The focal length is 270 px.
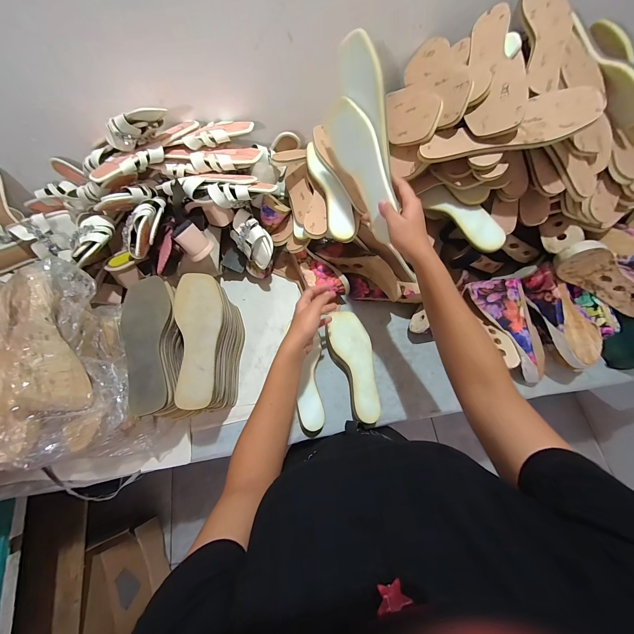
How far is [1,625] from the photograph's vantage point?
0.606m

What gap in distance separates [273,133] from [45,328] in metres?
0.598

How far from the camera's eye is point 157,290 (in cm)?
49.9

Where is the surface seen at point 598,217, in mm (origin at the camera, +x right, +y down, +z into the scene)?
(537, -189, 516)

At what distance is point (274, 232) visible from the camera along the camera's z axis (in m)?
0.624

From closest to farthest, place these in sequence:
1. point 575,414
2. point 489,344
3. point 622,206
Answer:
point 489,344
point 622,206
point 575,414

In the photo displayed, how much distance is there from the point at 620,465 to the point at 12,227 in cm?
236.4

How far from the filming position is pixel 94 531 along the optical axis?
1.035 meters

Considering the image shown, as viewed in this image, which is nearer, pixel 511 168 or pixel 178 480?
pixel 511 168

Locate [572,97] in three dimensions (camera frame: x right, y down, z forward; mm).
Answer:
(379, -325, 401)

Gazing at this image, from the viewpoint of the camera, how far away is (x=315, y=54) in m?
0.533

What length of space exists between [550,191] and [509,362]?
317 mm

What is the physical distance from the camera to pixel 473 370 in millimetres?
349

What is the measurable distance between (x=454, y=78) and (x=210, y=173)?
18.82 inches

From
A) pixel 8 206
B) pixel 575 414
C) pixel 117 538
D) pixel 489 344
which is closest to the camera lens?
pixel 489 344

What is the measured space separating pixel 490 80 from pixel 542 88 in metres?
0.095

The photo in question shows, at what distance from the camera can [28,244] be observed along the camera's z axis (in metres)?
0.655

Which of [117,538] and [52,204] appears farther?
[117,538]

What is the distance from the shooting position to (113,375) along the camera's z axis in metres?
0.447

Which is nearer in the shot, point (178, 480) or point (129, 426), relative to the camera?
point (129, 426)

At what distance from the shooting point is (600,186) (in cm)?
49.7

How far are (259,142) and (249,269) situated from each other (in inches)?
12.38

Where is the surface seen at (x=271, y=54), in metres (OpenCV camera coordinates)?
(-0.087, -0.500, 0.516)
